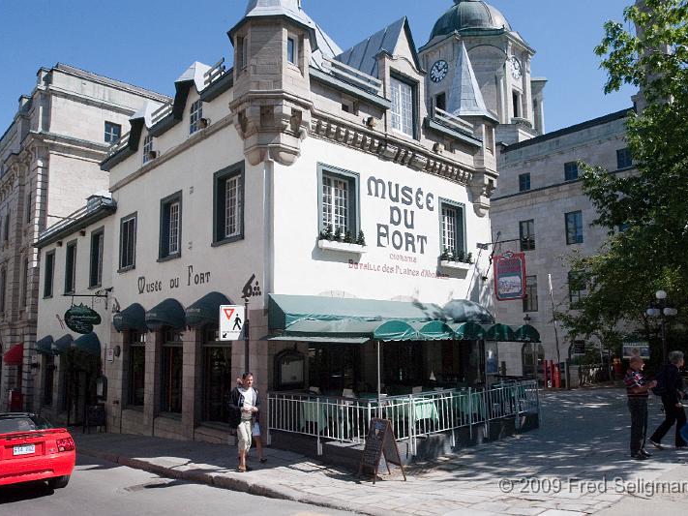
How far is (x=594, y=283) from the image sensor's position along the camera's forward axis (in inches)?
1130

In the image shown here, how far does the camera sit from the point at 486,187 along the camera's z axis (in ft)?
61.9

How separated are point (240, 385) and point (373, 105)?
8.14 m

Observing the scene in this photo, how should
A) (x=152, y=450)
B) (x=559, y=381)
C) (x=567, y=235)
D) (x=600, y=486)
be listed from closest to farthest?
(x=600, y=486), (x=152, y=450), (x=559, y=381), (x=567, y=235)

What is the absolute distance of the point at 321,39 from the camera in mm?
19010

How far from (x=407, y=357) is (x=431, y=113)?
291 inches

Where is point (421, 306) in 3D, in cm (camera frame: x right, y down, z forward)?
(205, 128, 1563)

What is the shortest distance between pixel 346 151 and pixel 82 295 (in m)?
11.2

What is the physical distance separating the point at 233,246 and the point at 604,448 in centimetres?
910

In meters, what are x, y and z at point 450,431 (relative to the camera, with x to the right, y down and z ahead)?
(2.18, 3.54, 12.08)

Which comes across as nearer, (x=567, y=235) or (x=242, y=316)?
(x=242, y=316)

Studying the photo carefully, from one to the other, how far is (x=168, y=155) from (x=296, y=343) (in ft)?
24.5

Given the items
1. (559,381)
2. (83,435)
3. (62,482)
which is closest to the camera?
(62,482)

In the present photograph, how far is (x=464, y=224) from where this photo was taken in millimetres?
18202

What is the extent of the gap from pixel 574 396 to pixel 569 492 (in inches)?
662

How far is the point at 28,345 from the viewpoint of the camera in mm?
29318

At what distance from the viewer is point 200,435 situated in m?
15.0

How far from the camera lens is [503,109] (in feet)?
166

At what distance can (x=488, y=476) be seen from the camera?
9.88 m

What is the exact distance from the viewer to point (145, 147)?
63.1 feet

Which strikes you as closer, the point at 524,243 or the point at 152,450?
the point at 152,450

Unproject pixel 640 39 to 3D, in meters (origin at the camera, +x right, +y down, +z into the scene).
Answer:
(9.04, -6.68, 17.87)

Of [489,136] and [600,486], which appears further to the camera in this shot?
[489,136]
